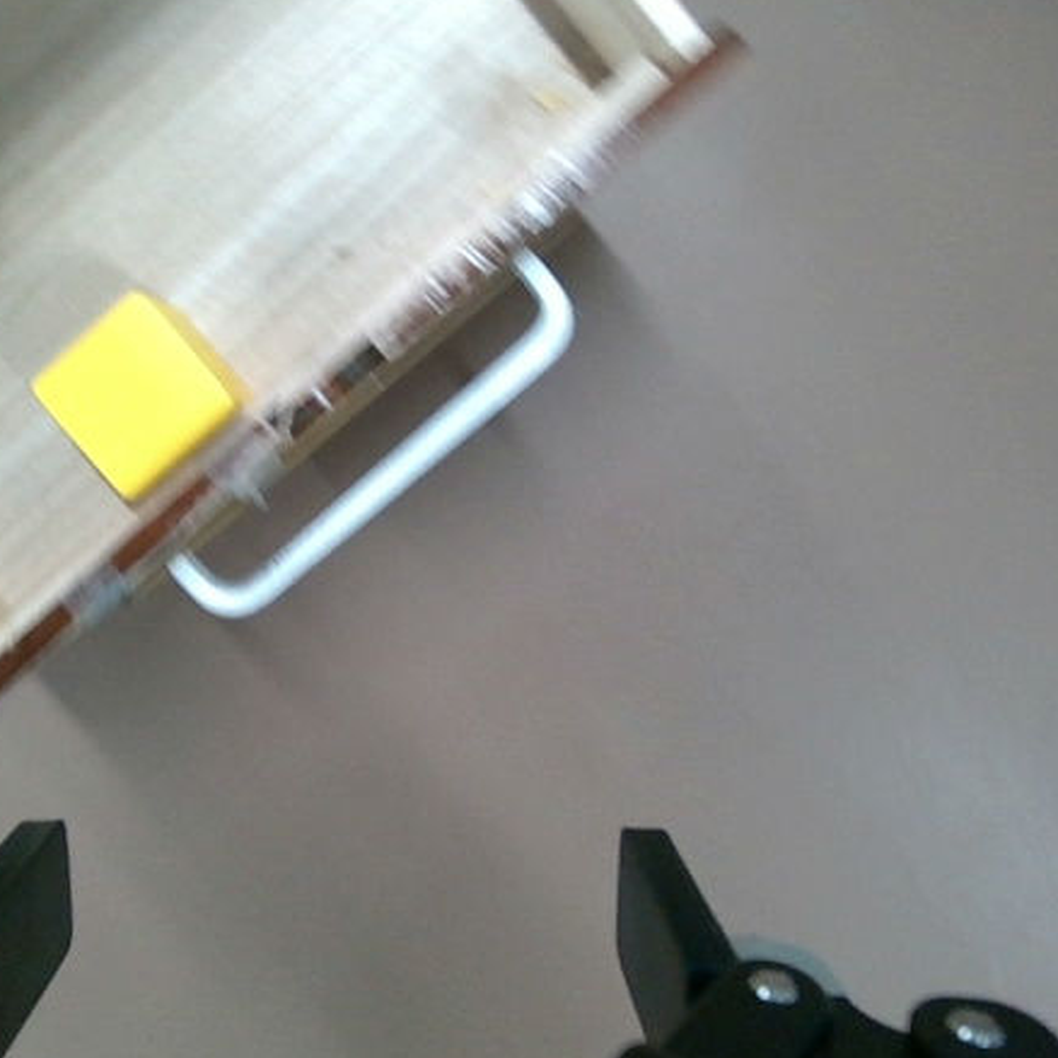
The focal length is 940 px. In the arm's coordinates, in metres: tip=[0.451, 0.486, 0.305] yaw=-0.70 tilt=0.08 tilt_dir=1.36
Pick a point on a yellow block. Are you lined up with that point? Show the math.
Yellow block: pixel (143, 392)
Spot straight below the gripper: (410, 600)
Error right in the picture ≈ -0.081 m
Error up in the picture ≈ 0.093 m
Picture right, in the arm's axes = (cos(yaw), sin(yaw)) = (cos(-0.70), sin(-0.70)) = (0.765, -0.644)
Picture up, in the arm's axes = (-sin(yaw), cos(yaw)) = (0.644, 0.765)
Move = error right × picture right + error up × picture up = -0.081 × (0.765, -0.644) + 0.093 × (0.644, 0.765) = (-0.002, 0.123) m
Target = tip + move = (0.451, 0.486) + (-0.002, 0.123) = (0.449, 0.609) m
Distance to move = √((-0.002)² + 0.123²) = 0.123 m
Lined up (within 0.02 m)? 0.123 ≥ 0.02, so no
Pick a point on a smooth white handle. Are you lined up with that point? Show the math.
Smooth white handle: pixel (539, 349)
Spot straight below the gripper: (410, 600)
Error right in the picture ≈ 0.050 m
Error up in the picture ≈ 0.106 m
Picture right, in the arm's axes = (cos(yaw), sin(yaw)) = (cos(-0.70), sin(-0.70)) = (0.765, -0.644)
Picture up, in the arm's axes = (-sin(yaw), cos(yaw)) = (0.644, 0.765)
Move = error right × picture right + error up × picture up = 0.050 × (0.765, -0.644) + 0.106 × (0.644, 0.765) = (0.107, 0.049) m
Target = tip + move = (0.451, 0.486) + (0.107, 0.049) = (0.558, 0.535) m
Distance to move = √(0.107² + 0.049²) = 0.118 m
Lined up (within 0.02 m)? 0.118 ≥ 0.02, so no
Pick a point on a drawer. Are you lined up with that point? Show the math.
Drawer: pixel (303, 134)
Spot straight below the gripper: (410, 600)
Error right in the picture ≈ -0.034 m
Error up in the picture ≈ 0.191 m
Picture right, in the arm's axes = (cos(yaw), sin(yaw)) = (cos(-0.70), sin(-0.70)) = (0.765, -0.644)
Picture up, in the arm's axes = (-sin(yaw), cos(yaw)) = (0.644, 0.765)
Move = error right × picture right + error up × picture up = -0.034 × (0.765, -0.644) + 0.191 × (0.644, 0.765) = (0.097, 0.168) m
Target = tip + move = (0.451, 0.486) + (0.097, 0.168) = (0.548, 0.654) m
Distance to move = √(0.097² + 0.168²) = 0.194 m
Lined up (within 0.02 m)? 0.194 ≥ 0.02, so no
